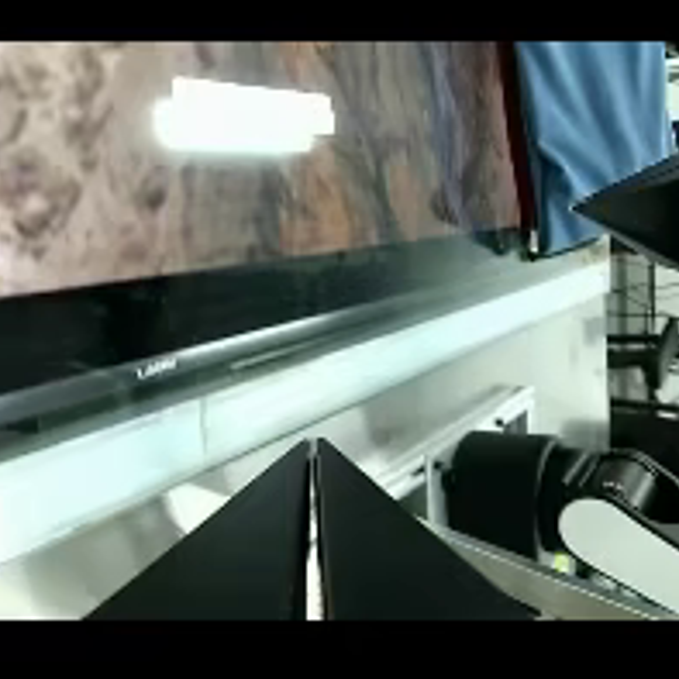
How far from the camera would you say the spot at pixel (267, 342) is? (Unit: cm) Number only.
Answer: 50.5
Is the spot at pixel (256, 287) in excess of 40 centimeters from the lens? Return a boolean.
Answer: true
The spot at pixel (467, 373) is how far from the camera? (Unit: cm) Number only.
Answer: 74.9
